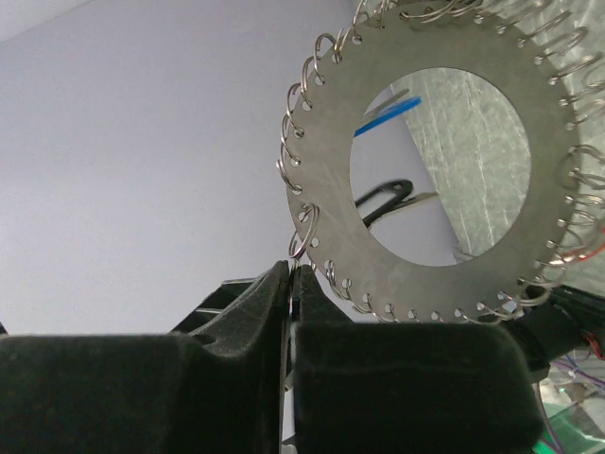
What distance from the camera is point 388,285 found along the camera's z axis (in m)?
0.160

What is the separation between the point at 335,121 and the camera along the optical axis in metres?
0.158

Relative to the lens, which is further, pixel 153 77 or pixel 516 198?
pixel 153 77

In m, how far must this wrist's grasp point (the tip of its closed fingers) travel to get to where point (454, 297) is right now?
0.069

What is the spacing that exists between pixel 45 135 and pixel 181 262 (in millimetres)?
335

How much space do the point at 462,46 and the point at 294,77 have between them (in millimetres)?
596

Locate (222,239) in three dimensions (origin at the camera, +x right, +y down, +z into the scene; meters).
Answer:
(-0.168, 0.030, 0.721)

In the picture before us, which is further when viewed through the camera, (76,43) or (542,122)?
(76,43)

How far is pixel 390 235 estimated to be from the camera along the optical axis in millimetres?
750

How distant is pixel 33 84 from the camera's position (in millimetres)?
663

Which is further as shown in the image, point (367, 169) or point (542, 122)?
point (367, 169)

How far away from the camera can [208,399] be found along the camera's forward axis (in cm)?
3.4

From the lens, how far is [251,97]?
0.702 m

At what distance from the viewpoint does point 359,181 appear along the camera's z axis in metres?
0.731

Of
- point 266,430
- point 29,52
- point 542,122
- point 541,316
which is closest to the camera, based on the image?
point 266,430

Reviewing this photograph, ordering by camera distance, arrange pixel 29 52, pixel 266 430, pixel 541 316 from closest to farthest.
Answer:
pixel 266 430, pixel 541 316, pixel 29 52

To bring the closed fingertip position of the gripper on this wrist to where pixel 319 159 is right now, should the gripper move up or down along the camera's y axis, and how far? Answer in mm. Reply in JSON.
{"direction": "up", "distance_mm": 45}

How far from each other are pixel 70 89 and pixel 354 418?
82.0cm

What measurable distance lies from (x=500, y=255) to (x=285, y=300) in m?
0.109

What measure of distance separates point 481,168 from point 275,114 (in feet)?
1.252

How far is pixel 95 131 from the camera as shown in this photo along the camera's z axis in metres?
0.682

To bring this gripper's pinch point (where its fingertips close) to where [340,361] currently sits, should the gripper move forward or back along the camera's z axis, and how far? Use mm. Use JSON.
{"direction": "back", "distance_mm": 117}

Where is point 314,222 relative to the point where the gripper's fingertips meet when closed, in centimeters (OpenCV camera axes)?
(0.5, -1.8, 1.1)

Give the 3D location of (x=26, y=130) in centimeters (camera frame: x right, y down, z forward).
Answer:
(-51.4, -17.0, 66.9)

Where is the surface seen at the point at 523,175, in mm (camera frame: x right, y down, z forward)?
(257, -59, 444)

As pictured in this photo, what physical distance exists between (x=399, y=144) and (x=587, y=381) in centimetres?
48.2

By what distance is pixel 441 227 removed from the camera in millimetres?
758
